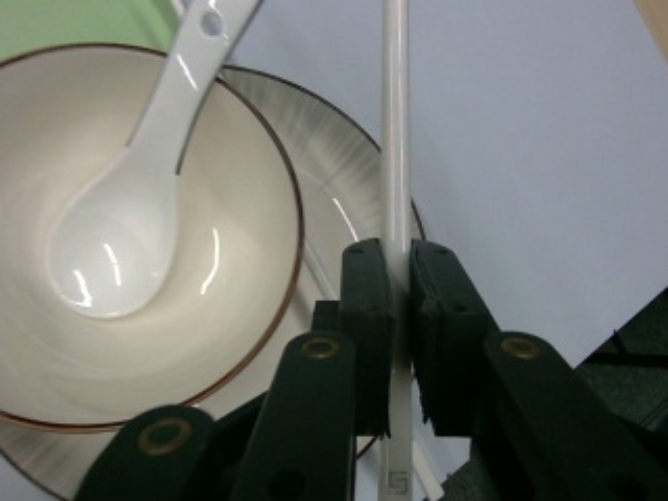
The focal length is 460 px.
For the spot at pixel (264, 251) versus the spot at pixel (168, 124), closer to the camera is the spot at pixel (168, 124).
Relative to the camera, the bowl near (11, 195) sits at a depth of 16 centimeters.
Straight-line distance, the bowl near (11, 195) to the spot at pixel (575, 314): 26 centimeters.
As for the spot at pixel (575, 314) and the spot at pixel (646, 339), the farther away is the spot at pixel (646, 339).
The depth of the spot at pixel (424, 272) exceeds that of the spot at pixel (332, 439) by 3 centimeters.
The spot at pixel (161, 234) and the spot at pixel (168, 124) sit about 4 centimeters from each other.
